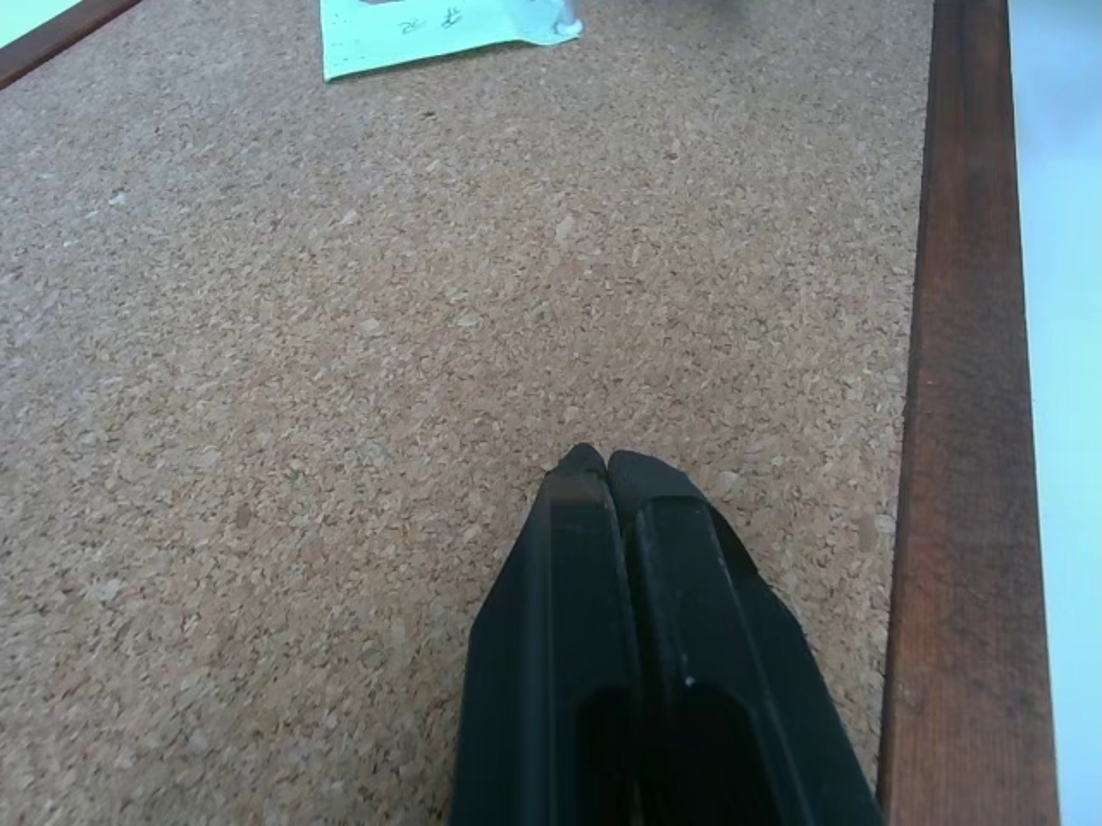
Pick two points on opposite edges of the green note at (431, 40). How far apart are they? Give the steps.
Actual span: about 7.6 cm
Edges: (322, 40), (565, 40)
Span in pixels = 565 - 322 = 243 px
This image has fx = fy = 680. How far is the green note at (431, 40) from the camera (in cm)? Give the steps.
Distance = focal length * actual span / span in pixels = 680 * 7.6 / 243 = 21.3 cm
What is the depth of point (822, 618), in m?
0.09
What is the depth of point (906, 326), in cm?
12.1
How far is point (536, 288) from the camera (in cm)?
13.4
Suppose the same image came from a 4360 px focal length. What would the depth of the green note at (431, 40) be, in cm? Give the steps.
Distance = focal length * actual span / span in pixels = 4360 * 7.6 / 243 = 136.4 cm
